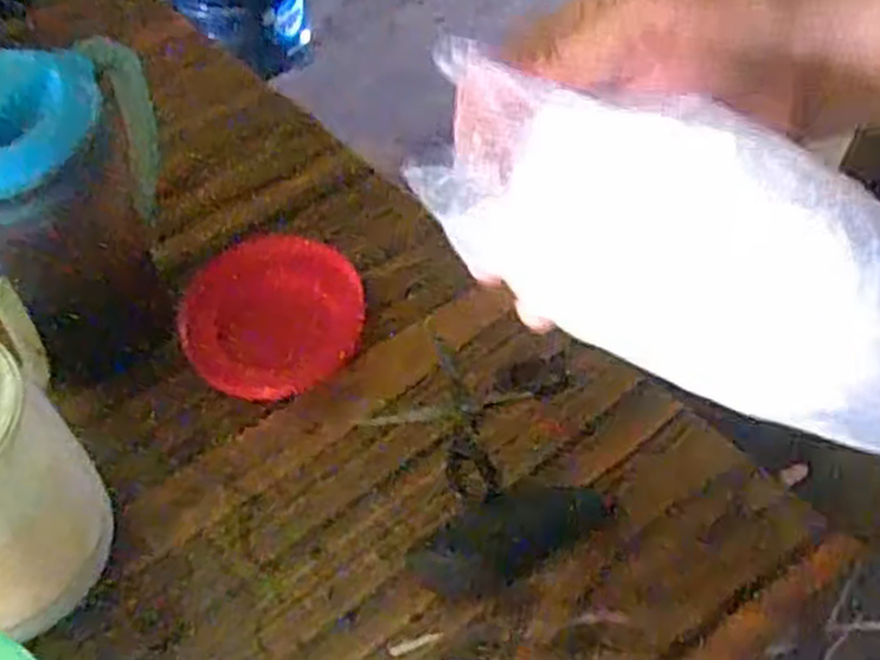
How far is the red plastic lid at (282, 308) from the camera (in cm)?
72.7
